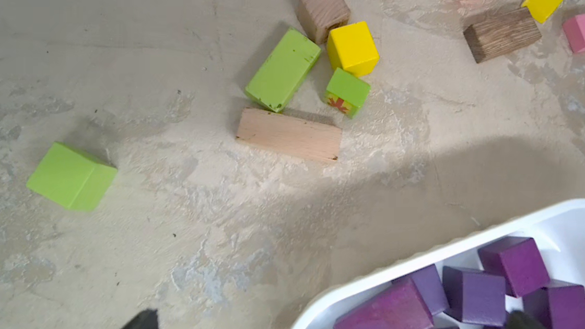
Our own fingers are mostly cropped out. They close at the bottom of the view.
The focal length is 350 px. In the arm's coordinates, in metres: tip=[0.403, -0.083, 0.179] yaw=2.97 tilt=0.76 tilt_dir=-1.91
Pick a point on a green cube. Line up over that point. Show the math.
Green cube: pixel (348, 91)
Where the gripper would land: (298, 269)
Gap right in the picture ≈ 0.032 m
Gap up in the picture ≈ 0.114 m
Picture right, in the arm's axes = (cos(yaw), sin(yaw)) = (cos(2.97), sin(2.97)) = (-0.985, 0.171)
Picture up, in the arm's axes = (-sin(yaw), cos(yaw)) = (-0.171, -0.985)
Move = gap right × picture right + gap up × picture up = 0.032 × (-0.985, 0.171) + 0.114 × (-0.171, -0.985) = (-0.051, -0.107) m
New position = tip + move = (0.403, -0.083) + (-0.051, -0.107) = (0.352, -0.190) m
Distance to move = √((-0.051)² + (-0.107)²) = 0.119 m
Lined up to begin with (within 0.02 m)? 0.119 ≥ 0.02, so no
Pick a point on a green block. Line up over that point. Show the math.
Green block: pixel (279, 78)
Where the gripper would land: (298, 269)
Gap right in the picture ≈ -0.018 m
Gap up in the picture ≈ 0.127 m
Picture right, in the arm's axes = (cos(yaw), sin(yaw)) = (cos(2.97), sin(2.97)) = (-0.985, 0.171)
Picture up, in the arm's axes = (-sin(yaw), cos(yaw)) = (-0.171, -0.985)
Move = gap right × picture right + gap up × picture up = -0.018 × (-0.985, 0.171) + 0.127 × (-0.171, -0.985) = (-0.004, -0.128) m
New position = tip + move = (0.403, -0.083) + (-0.004, -0.128) = (0.399, -0.211) m
Distance to move = √((-0.004)² + (-0.128)²) = 0.128 m
Lined up to begin with (within 0.02 m)? 0.128 ≥ 0.02, so no
